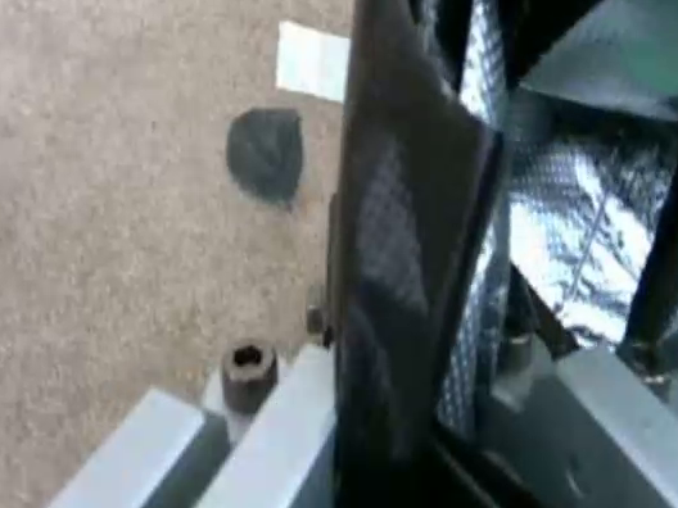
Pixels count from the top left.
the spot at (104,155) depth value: 15.0in
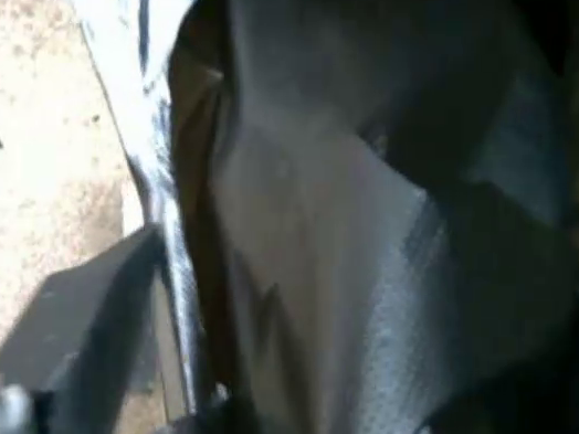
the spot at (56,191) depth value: 14.8in
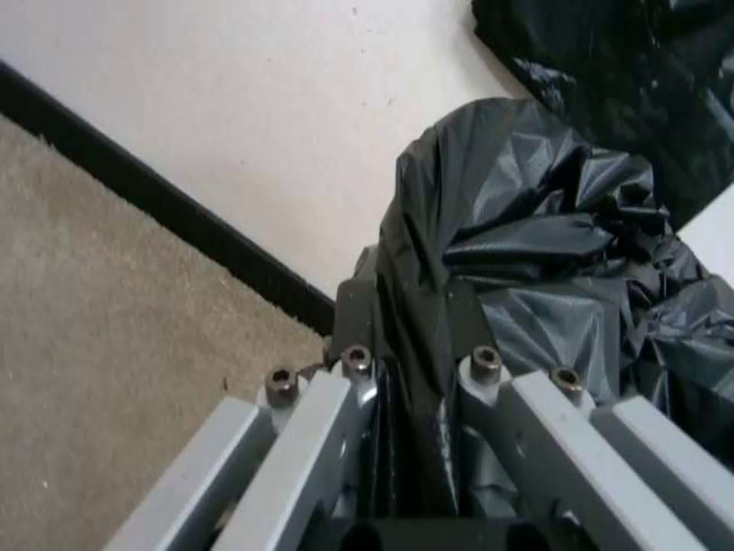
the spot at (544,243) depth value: 5.7in
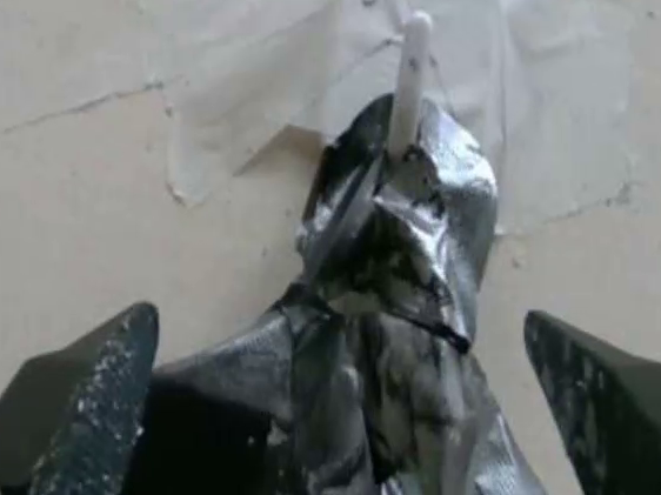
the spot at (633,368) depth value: 4.4in
